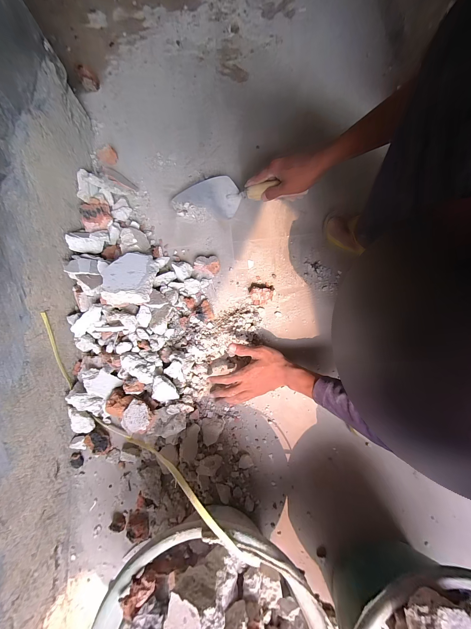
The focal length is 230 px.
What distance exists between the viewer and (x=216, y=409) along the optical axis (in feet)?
1.513

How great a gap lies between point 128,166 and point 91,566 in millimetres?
830

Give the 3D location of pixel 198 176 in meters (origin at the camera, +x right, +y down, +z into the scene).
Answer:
(-0.090, -0.336, 0.570)

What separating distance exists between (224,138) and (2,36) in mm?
409

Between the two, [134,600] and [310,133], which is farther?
[310,133]

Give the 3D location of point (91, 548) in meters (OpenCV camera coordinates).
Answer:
(-0.261, 0.423, 0.424)

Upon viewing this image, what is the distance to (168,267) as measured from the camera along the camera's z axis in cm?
52.4

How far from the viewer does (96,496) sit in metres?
0.440

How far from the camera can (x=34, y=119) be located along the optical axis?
1.401 ft

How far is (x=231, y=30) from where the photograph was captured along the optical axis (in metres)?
0.659

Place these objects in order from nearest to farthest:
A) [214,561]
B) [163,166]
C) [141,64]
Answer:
[214,561] < [163,166] < [141,64]

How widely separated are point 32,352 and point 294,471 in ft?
1.665

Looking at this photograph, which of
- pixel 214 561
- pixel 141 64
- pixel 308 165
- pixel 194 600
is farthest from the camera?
pixel 141 64

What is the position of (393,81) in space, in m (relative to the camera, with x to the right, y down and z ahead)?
(0.409, -0.601, 0.605)

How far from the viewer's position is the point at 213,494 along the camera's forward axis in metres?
0.430

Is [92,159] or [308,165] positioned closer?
[308,165]

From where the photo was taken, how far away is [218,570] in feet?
0.879

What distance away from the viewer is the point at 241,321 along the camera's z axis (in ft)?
1.565

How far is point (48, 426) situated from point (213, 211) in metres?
0.530

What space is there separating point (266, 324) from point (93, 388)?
354mm

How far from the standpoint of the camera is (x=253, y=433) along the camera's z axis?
0.454 metres

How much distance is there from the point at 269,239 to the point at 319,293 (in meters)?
0.166

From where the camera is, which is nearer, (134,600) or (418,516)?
(134,600)
